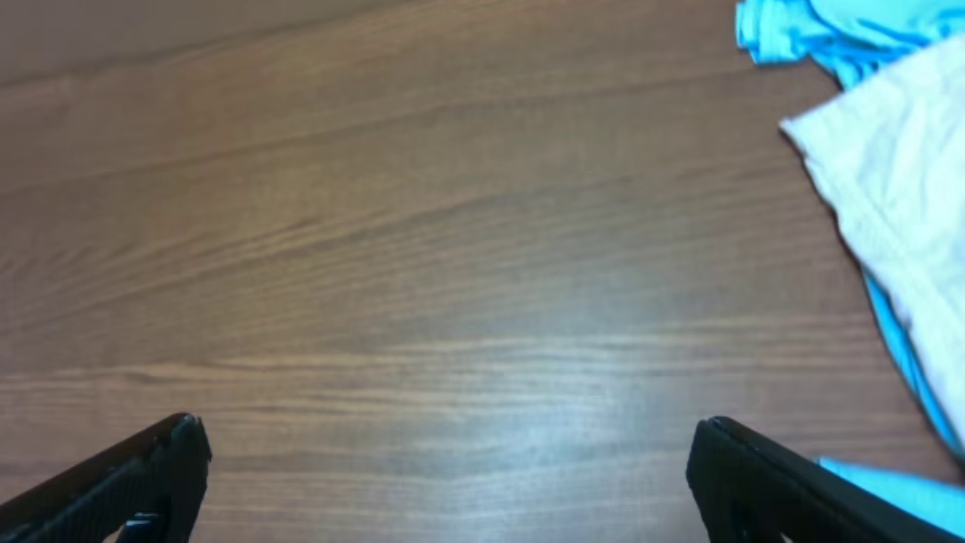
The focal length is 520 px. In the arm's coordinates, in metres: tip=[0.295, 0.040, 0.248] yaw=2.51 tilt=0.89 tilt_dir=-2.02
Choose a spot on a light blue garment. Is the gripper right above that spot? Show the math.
Light blue garment: at (930, 500)
Spot straight below the gripper: (536, 482)
Error right in the image: about 0.203 m
Error up in the image: about -0.009 m
Image right, in the arm's axes = (cos(yaw), sin(yaw)) = (cos(2.51), sin(2.51)) = (-0.807, 0.590)
Image up, in the arm's axes = (-sin(yaw), cos(yaw)) = (-0.590, -0.807)
Move = error right * image right + error up * image up = 0.203 * (-0.807, 0.590) + (-0.009) * (-0.590, -0.807) = (-0.159, 0.127) m
Target = tip + move = (0.295, 0.040) + (-0.159, 0.127) = (0.136, 0.167) m
Distance to move = sqrt((-0.159)^2 + 0.127^2) = 0.203 m
Lined up (within 0.02 m)? 0.203 >= 0.02, so no
